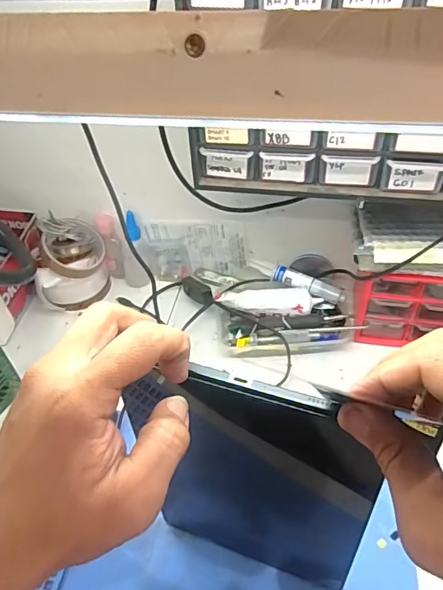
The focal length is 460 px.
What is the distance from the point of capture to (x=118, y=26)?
18.3cm

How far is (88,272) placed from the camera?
637 mm

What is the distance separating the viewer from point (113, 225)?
0.655 meters

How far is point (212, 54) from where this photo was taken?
0.177 m

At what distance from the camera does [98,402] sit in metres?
0.212

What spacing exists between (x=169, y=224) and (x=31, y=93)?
447mm

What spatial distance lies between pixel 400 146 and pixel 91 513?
1.170 feet

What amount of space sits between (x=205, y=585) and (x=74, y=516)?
267 millimetres

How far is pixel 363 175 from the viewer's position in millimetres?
414

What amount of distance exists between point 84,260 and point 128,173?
0.134m

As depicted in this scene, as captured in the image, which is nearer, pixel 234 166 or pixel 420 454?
pixel 420 454

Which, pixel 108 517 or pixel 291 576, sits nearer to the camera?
pixel 108 517

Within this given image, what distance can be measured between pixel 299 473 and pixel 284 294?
21.2 cm

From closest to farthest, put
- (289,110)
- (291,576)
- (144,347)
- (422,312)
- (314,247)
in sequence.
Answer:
1. (289,110)
2. (144,347)
3. (291,576)
4. (422,312)
5. (314,247)

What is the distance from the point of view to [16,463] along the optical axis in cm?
21.0

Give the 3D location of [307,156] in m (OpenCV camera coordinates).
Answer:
(0.076, -0.123, 0.410)

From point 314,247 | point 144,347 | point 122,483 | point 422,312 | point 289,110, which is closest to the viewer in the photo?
point 289,110

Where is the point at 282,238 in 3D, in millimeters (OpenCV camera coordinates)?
(85, -79, 648)

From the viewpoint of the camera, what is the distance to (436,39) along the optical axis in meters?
0.164

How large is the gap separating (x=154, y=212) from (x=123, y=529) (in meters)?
0.488

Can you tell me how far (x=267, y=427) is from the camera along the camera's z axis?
0.642m

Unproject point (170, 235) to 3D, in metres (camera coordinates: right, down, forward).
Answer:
(-0.072, -0.084, 0.654)

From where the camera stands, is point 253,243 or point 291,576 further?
point 253,243
